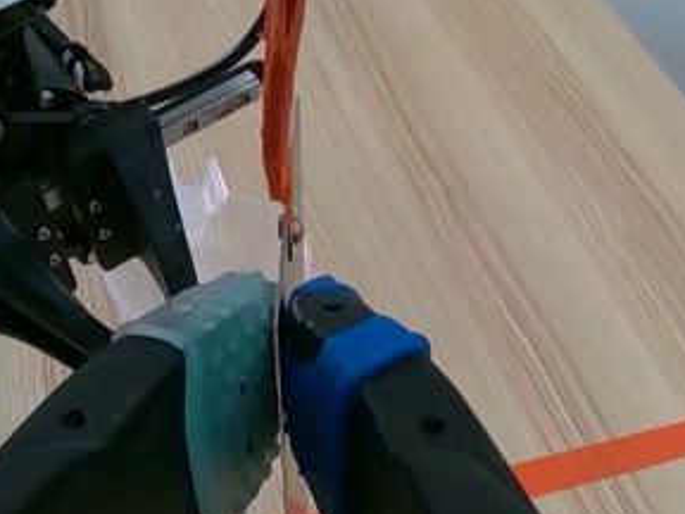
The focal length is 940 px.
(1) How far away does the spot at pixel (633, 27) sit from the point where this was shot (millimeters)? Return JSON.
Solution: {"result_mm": 1021}
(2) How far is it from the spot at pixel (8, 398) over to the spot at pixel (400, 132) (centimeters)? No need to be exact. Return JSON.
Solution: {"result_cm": 30}
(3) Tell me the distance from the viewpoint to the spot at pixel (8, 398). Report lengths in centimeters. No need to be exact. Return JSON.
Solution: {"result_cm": 47}
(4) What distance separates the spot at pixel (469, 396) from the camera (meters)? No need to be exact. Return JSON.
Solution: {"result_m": 0.49}
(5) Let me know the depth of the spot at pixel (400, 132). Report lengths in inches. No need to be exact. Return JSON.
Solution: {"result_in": 25}
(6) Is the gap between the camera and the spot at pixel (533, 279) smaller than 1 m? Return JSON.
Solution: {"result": true}
